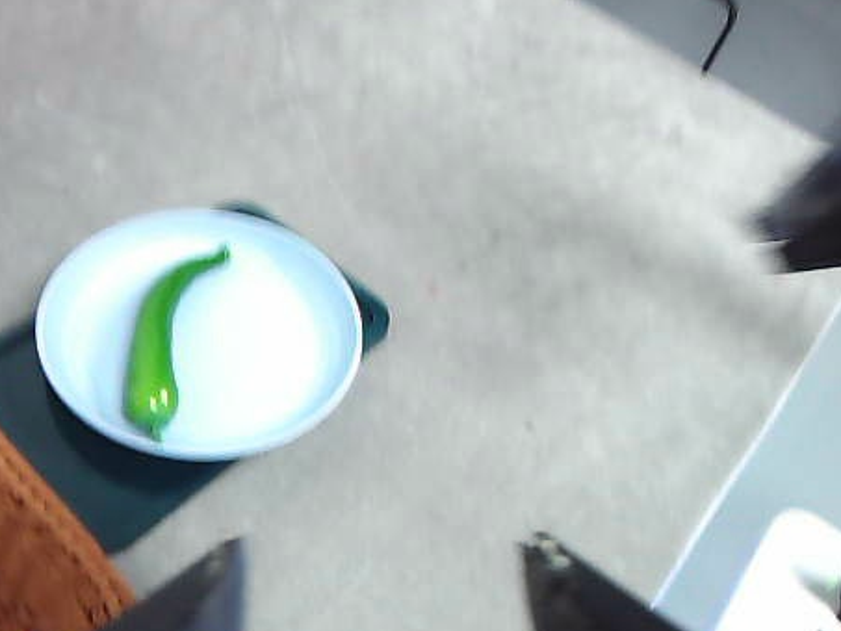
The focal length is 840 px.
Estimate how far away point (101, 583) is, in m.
0.38
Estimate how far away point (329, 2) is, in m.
0.82
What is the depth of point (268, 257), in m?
0.60
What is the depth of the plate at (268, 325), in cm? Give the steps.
Physical size ≈ 20.2 cm
Edge pixels: (36, 334), (361, 334)
Apparent size = 361 - 36 = 325 px
Distance = focal length × physical size / apparent size = 840 × 20.2 / 325 = 52.2 cm
